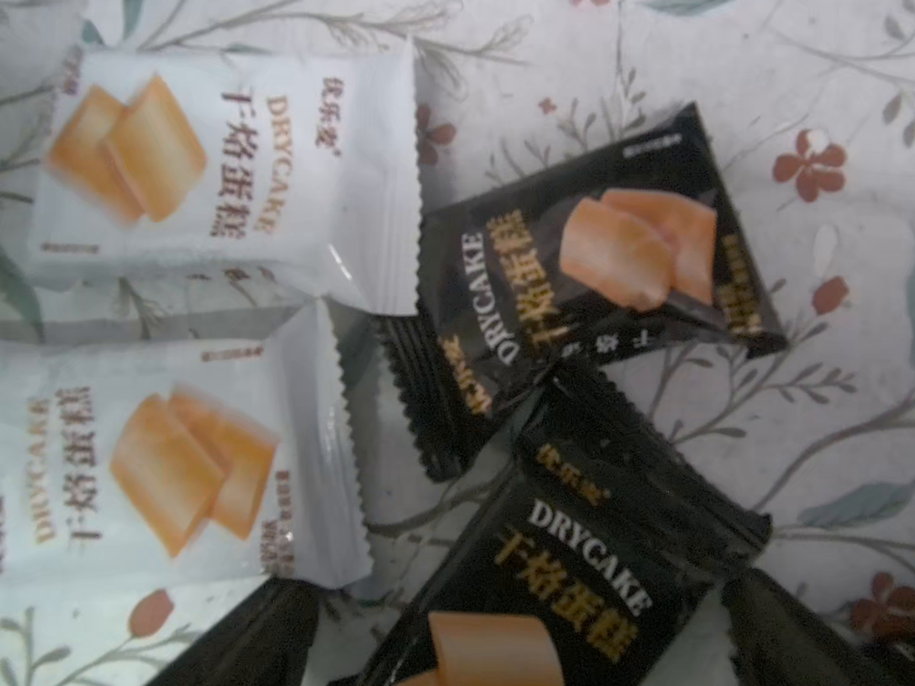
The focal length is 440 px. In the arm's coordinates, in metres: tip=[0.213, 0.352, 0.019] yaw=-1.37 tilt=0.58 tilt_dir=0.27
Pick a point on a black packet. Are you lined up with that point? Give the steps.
Black packet: pixel (508, 314)
Going straight down, the gripper lands at: (521, 597)
Offset right in the image ≈ -0.003 m
Offset up in the image ≈ 0.056 m
Image right, in the arm's axes = (cos(yaw), sin(yaw)) = (cos(-1.37), sin(-1.37)) = (0.199, -0.980)
Image up, in the arm's axes = (-sin(yaw), cos(yaw)) = (0.980, 0.199)
Move = offset right × image right + offset up × image up = -0.003 × (0.199, -0.980) + 0.056 × (0.980, 0.199) = (0.054, 0.014) m
Goal = tip + move = (0.213, 0.352) + (0.054, 0.014) = (0.267, 0.366) m
Distance to move = √(0.054² + 0.014²) = 0.056 m
Lined up (within 0.02 m)? 0.056 ≥ 0.02, so no
